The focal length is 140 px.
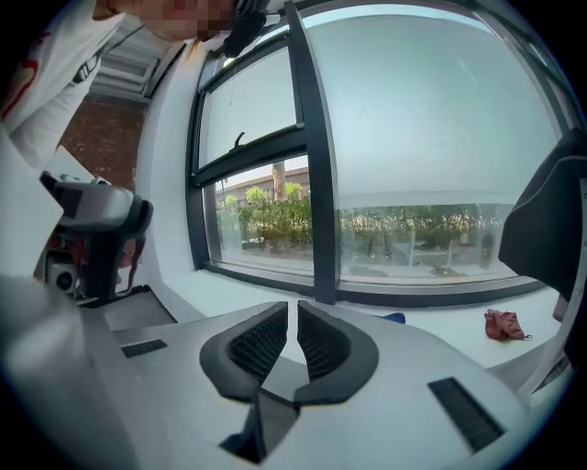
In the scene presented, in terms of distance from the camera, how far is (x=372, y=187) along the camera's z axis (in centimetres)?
44.4

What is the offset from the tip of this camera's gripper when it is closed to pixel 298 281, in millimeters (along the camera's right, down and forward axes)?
(30, 159, 478)

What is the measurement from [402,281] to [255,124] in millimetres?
964

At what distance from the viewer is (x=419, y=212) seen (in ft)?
1.27

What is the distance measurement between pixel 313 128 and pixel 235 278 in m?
0.81

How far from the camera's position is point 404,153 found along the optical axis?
0.37 meters

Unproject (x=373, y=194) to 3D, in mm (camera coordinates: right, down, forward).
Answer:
(290, -140, 447)

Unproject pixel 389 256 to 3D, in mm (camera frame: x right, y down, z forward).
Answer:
(362, 89, 456)

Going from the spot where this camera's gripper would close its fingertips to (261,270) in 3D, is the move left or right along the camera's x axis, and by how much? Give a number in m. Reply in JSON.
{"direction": "left", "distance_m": 0.163}

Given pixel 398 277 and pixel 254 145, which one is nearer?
pixel 398 277

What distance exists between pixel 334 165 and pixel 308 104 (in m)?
0.26

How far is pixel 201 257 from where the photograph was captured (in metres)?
0.90

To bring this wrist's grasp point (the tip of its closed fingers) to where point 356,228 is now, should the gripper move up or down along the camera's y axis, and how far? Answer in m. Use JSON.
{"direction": "up", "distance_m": 0.071}

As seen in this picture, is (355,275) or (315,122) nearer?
(315,122)

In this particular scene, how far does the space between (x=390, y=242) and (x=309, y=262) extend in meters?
0.34

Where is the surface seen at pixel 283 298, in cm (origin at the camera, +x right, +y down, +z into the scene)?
(-3.9, 27.3, 54.0)

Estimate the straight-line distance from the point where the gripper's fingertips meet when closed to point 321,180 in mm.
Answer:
406

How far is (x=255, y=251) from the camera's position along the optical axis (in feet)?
2.47

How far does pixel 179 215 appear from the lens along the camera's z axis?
0.77 meters

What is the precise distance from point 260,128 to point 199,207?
691 mm

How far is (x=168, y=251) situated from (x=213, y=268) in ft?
1.04

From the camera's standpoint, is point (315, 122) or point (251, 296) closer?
point (315, 122)

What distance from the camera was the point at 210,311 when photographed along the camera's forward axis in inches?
17.97

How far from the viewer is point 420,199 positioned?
37.7cm

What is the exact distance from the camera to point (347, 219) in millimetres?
501

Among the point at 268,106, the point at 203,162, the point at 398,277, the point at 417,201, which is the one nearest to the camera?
the point at 417,201

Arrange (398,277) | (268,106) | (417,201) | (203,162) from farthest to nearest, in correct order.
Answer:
(203,162), (268,106), (398,277), (417,201)
